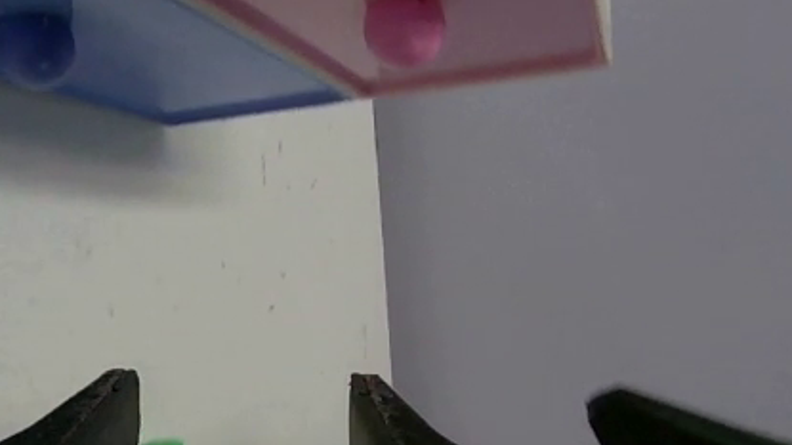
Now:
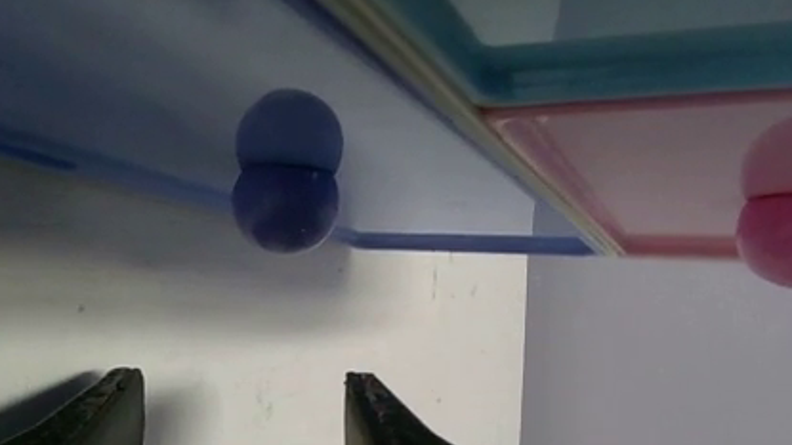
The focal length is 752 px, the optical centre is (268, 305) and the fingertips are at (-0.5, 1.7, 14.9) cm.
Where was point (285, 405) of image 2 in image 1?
[106, 251]
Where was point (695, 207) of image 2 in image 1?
[339, 14]
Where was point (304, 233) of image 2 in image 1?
[48, 67]
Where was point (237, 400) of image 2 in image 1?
[52, 241]
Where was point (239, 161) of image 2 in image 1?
out of view
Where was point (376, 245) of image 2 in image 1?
[182, 120]
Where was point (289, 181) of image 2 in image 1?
[35, 29]
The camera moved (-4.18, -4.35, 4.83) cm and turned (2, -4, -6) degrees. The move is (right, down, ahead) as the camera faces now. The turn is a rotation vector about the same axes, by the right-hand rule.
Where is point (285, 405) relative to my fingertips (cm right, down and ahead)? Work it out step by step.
In image 1: (106, 251)
Lens distortion: small
Without the rotation = (106, 251) rotated by (-2, 4, 6) degrees = (165, 264)
Disparity in y = 264 - 405 = -141 px
Pixels from centre = 264 - 305 = -41 px
Depth = (focal length * move down - pixels from centre * move ahead) / disparity = (752 * (-4.35) - (-41) * 4.83) / (-141) = (-3271.2 - (-198.03)) / (-141) = -3073.17 / (-141) = 21.8 cm
Right of the camera = (x - centre x) * depth / focal length = (285 - 268) * 21.8 / 752 = 0.5 cm
Down from the camera = (y - centre y) * depth / focal length = (405 - 305) * 21.8 / 752 = 2.9 cm
Offset = (right, down, depth) - fingertips = (0.5, 2.9, 21.8) - (-0.5, 1.7, 14.9) = (1.0, 1.2, 6.9) cm
Would closing now pinch that exact spot? no
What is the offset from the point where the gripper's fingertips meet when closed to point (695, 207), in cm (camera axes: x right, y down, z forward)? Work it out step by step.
In image 1: (339, 14)
Lens distortion: small
Without the rotation = (339, 14) rotated by (-2, 4, 6) degrees = (420, 53)
Disparity in x = 420 - 695 = -275 px
Pixels from centre = 420 - 268 = 152 px
Depth = (focal length * move right - pixels from centre * move ahead) / disparity = (752 * (-4.18) - 152 * 4.83) / (-275) = (-3143.36 - 734.16) / (-275) = -3877.52 / (-275) = 14.1 cm
Right of the camera = (x - centre x) * depth / focal length = (695 - 268) * 14.1 / 752 = 8.0 cm
Down from the camera = (y - centre y) * depth / focal length = (207 - 305) * 14.1 / 752 = -1.8 cm
Offset = (right, down, depth) - fingertips = (8.0, -1.8, 14.1) - (-0.5, 1.7, 14.9) = (8.5, -3.5, -0.8) cm
Would closing now pinch that exact spot? no
